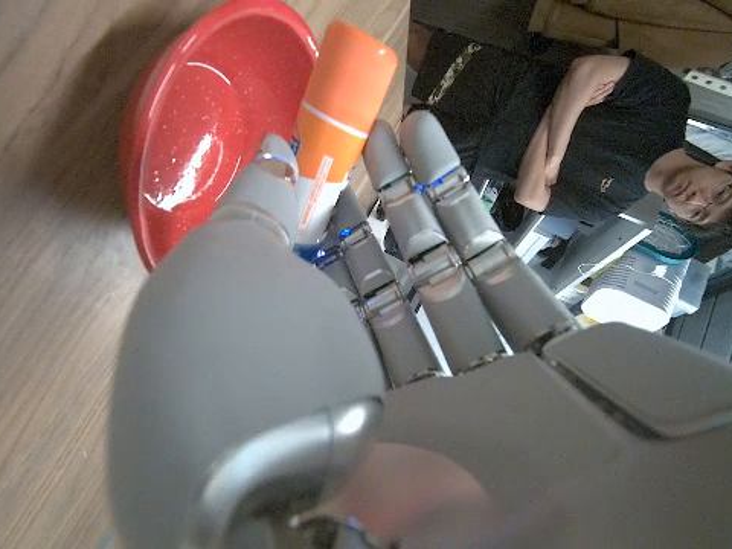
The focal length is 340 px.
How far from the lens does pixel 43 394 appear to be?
7.23 inches

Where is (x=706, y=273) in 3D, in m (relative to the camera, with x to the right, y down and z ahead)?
(1.683, 0.003, 1.854)

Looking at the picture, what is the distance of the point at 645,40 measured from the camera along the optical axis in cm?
122.4

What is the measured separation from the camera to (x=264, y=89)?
0.23m

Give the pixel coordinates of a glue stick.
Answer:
(337, 130)

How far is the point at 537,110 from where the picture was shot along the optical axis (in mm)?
1286

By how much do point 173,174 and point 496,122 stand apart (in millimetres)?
1327

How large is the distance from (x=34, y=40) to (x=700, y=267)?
97.28 inches

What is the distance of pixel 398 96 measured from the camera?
20.28 inches

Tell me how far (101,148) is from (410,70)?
58.51 inches

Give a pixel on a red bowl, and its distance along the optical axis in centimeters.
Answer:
(205, 130), 21.9 centimeters

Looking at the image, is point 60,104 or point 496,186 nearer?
point 60,104

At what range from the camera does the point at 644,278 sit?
1.65 m

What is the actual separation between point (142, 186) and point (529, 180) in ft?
4.75

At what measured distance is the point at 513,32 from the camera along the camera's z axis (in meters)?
1.42

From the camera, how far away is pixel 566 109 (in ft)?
3.99

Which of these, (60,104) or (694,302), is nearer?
(60,104)

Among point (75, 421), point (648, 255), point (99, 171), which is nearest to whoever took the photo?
point (99, 171)

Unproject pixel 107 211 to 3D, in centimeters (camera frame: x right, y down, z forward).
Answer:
(-14.6, -3.3, 17.9)
